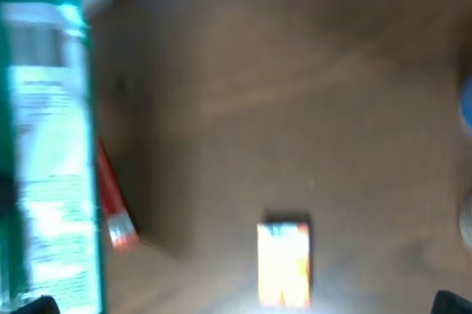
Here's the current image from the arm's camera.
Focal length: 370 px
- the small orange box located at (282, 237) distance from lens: 369 mm.
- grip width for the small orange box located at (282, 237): 50 mm.
